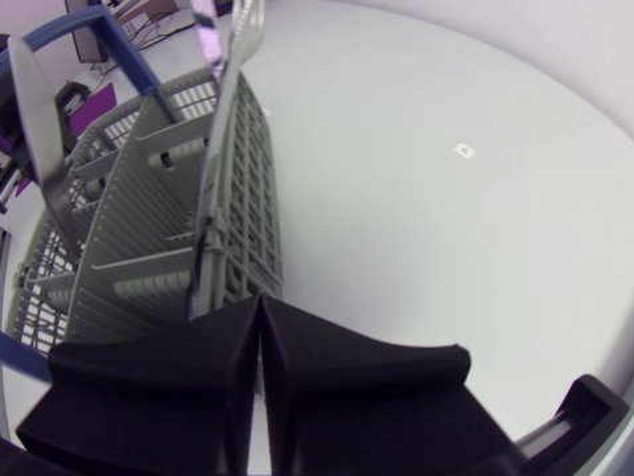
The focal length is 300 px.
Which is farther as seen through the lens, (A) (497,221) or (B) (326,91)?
(B) (326,91)

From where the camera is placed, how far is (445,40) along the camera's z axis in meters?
0.373

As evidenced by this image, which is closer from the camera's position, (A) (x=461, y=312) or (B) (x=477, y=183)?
(A) (x=461, y=312)

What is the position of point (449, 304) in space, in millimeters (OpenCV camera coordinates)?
(93, 46, 191)

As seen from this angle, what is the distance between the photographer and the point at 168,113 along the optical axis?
22.1 cm

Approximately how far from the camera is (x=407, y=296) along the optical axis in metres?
0.200

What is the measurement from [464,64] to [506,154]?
179 mm

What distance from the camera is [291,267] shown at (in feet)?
0.747

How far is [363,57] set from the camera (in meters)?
0.374

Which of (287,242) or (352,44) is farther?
(352,44)

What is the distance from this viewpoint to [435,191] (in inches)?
9.44

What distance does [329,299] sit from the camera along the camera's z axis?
0.210 meters

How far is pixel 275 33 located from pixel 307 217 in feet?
1.515

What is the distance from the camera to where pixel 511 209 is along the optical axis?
0.706 feet

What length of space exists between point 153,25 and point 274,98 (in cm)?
118.2

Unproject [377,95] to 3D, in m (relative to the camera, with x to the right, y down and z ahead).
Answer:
(0.076, -0.163, 0.319)

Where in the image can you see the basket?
(139, 232)

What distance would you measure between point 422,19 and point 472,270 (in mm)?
508
